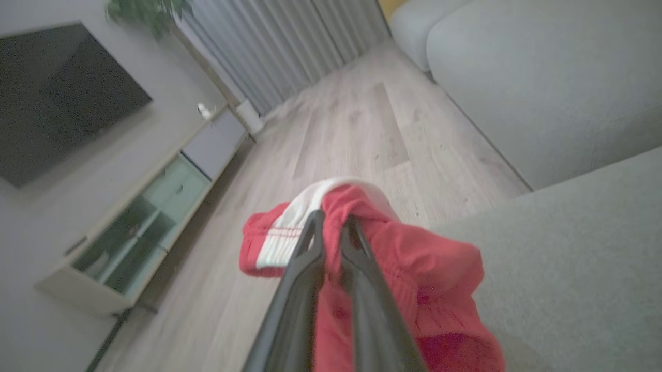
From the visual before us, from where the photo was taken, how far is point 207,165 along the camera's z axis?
2.064 meters

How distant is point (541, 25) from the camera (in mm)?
620

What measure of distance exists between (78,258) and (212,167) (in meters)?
1.120

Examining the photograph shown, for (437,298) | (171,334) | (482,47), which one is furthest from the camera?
(171,334)

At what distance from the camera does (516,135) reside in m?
0.583

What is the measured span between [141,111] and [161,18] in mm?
1116

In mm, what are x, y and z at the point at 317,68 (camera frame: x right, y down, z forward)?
(-192, -1740, 3389)

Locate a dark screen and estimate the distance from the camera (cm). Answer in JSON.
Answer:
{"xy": [62, 93], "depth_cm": 155.0}

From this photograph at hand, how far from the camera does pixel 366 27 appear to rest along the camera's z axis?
3.059 m

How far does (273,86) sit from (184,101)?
133.2 cm

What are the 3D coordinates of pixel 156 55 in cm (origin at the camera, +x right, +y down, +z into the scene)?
(-176.1, -143.3, 246.0)

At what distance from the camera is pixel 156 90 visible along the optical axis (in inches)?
91.97

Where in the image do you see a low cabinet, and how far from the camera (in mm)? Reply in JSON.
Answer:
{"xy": [145, 228], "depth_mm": 1547}

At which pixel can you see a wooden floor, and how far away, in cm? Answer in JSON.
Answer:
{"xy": [351, 134], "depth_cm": 166.6}

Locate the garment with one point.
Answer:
(414,268)

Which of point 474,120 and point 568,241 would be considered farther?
point 474,120

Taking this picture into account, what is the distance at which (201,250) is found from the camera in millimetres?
1659

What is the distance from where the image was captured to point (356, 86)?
2.360 metres

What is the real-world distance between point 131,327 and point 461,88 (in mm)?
2089

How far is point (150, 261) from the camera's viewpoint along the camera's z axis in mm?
1512

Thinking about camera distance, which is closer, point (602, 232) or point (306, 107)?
point (602, 232)
